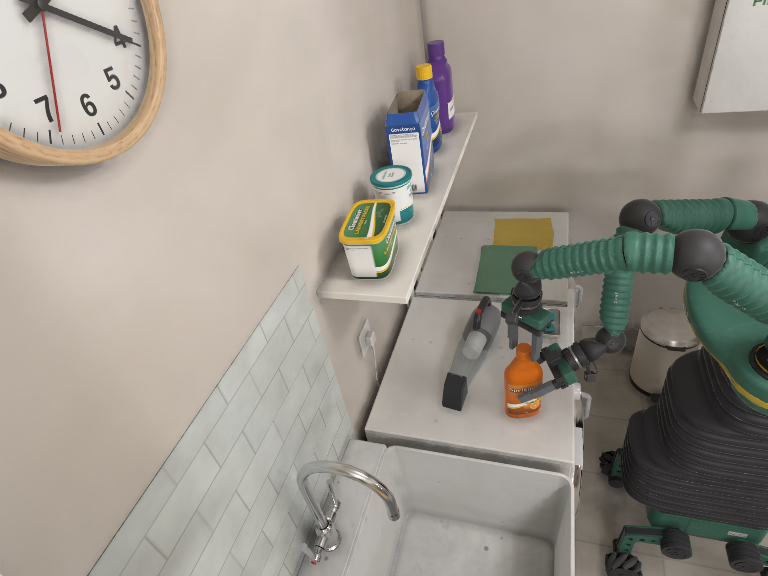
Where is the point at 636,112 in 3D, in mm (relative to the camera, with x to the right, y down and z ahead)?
(955, -664, 1842)

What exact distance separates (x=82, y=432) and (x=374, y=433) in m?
0.936

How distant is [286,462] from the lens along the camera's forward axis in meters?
1.044

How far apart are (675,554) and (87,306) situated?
6.059 feet

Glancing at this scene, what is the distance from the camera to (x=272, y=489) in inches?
39.15

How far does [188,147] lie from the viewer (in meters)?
0.711

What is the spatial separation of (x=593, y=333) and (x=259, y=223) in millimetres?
2154

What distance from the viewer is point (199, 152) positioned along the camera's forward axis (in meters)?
0.733

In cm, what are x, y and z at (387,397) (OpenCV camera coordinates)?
(1.1, 33.5, 149.0)

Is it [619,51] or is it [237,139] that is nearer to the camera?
[237,139]

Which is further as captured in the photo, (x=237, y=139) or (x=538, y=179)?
(x=538, y=179)

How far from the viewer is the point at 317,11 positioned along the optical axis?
3.478 ft

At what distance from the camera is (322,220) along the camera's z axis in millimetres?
1144

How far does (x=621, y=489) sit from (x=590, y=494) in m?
0.128

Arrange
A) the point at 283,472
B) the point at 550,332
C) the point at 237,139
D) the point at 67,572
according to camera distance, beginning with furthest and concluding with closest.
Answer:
1. the point at 550,332
2. the point at 283,472
3. the point at 237,139
4. the point at 67,572

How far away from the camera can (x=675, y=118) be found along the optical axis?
71.58 inches

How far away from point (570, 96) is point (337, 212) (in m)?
1.189

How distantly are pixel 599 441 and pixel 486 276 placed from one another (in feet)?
3.248

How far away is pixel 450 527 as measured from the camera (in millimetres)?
1453

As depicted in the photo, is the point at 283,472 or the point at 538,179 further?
the point at 538,179

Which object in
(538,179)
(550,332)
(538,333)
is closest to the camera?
(538,333)

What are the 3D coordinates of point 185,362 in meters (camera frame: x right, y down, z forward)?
(-0.298, 0.112, 0.732)

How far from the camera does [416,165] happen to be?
136.2 cm
